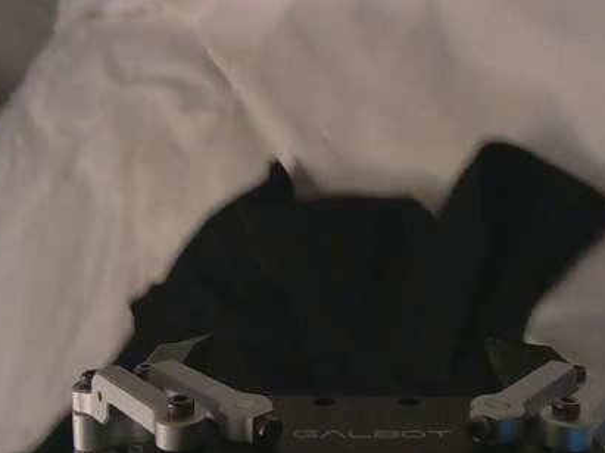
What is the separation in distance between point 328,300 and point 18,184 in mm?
760

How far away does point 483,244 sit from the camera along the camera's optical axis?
24.4 centimetres

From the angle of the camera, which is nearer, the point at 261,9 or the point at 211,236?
the point at 211,236

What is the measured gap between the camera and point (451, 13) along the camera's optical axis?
351mm

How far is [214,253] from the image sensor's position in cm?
39.6

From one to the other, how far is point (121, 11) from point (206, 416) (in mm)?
1035

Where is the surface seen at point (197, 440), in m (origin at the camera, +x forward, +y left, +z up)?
(0.123, 0.022, -0.045)

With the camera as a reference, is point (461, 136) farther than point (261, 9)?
No

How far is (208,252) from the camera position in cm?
40.3

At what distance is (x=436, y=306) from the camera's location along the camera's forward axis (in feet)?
0.860

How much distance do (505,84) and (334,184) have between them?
114mm

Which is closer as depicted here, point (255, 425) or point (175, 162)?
point (255, 425)

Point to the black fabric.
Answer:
[361,246]

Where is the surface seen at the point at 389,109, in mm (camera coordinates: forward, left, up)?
(348, -53, 71)

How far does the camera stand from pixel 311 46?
0.443m

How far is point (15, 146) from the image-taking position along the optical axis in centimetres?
107.6

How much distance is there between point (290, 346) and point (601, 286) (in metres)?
0.160

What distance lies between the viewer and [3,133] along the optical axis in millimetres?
1246
